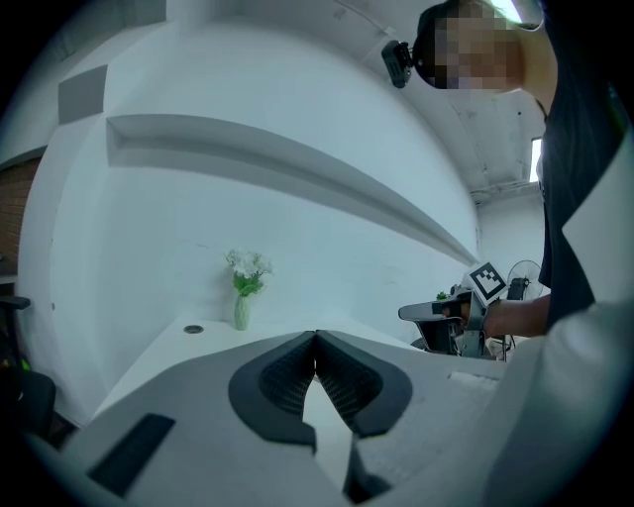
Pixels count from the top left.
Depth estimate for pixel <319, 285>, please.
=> about 0.709m
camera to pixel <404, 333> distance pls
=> about 1.037m
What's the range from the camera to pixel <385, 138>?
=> about 0.809m
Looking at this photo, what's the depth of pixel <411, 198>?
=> about 0.874m
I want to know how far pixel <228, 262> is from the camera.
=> about 0.536m
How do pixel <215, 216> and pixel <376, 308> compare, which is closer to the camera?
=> pixel <215, 216>
